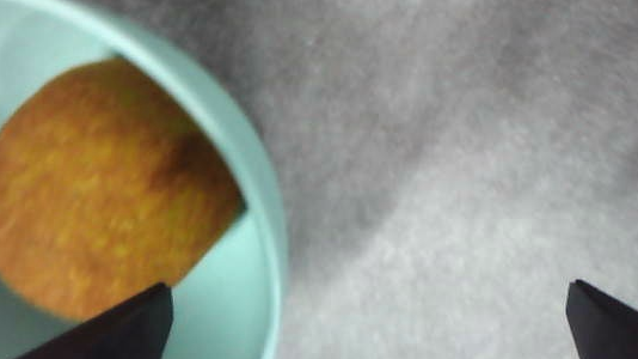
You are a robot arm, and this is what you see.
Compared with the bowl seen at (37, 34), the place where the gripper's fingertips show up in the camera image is lower.
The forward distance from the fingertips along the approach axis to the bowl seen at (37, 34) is 4.2 centimetres.
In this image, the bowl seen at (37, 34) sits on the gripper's left.
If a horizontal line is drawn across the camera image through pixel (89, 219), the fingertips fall below it.
